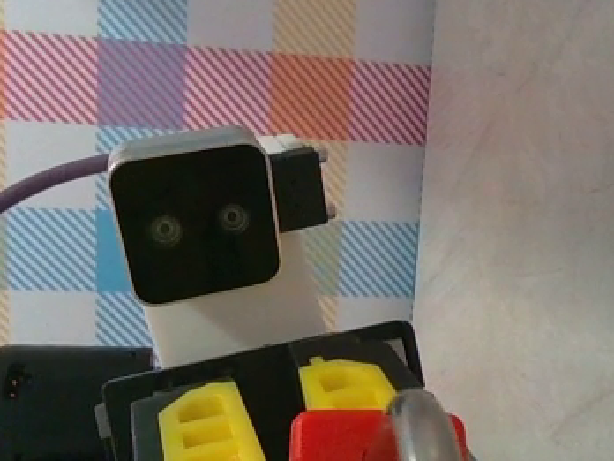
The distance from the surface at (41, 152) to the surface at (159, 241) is 59 centimetres.
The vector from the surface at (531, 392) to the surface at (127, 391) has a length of 34 centimetres.
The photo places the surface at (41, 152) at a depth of 73 centimetres.
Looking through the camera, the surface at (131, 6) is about 72 centimetres away.
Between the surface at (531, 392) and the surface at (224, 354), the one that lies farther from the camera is the surface at (531, 392).
